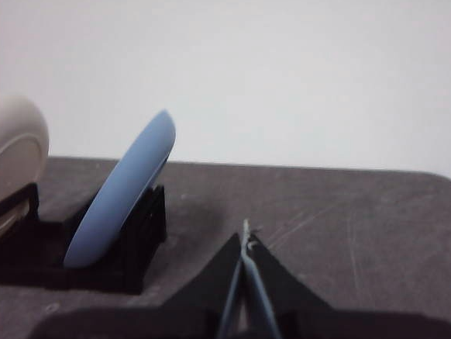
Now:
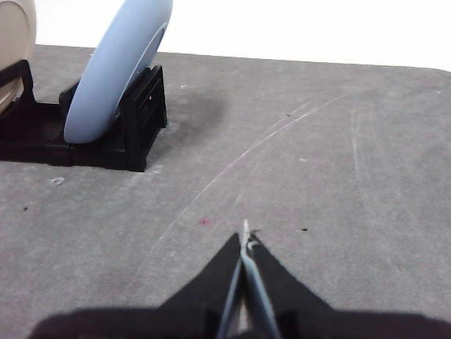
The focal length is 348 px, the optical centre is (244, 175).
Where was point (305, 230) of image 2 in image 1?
out of view
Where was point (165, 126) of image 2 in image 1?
[164, 240]
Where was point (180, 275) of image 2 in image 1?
out of view
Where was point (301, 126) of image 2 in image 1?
[299, 236]
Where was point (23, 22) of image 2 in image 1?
[36, 150]
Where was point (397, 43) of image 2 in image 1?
[384, 150]
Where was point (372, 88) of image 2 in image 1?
[365, 194]
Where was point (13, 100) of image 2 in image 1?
[18, 220]
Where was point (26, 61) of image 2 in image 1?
[35, 184]
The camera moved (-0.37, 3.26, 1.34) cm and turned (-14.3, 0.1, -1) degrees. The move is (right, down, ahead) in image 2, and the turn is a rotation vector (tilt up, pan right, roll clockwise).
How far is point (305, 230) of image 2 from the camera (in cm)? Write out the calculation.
Match in image 1: out of view, so can't triangulate
Estimated depth ~ 31.0 cm
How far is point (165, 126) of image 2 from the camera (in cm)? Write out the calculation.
Match in image 1: (164, 240)
Lens distortion: small
Corrected for the turn = (164, 240) rotated by (14.3, -0.1, 1) degrees = (164, 151)
Disparity in y = 151 - 126 = 25 px
Pixels from centre = 151 - 175 = -24 px
Depth = (focal length * move down - pixels from centre * move ahead) / disparity = (348 * 3.26 - (-24) * 1.34) / 25 = (1134.48 - (-32.16)) / 25 = 1166.64 / 25 = 46.7 cm
